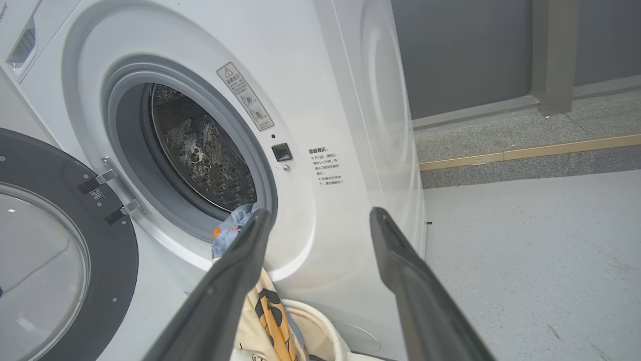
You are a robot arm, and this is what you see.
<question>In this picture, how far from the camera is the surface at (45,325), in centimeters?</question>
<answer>Looks like 37.8 cm.</answer>
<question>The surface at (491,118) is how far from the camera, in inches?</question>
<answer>Roughly 39.3 in from the viewpoint.</answer>
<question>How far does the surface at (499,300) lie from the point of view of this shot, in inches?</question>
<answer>I'd estimate 21.0 in.</answer>
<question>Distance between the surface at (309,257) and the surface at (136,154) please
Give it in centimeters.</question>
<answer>roughly 38.4 cm</answer>
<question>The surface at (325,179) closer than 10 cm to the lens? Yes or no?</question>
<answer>No.</answer>
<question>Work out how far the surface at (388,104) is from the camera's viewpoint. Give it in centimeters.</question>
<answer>Looks like 41.9 cm.</answer>
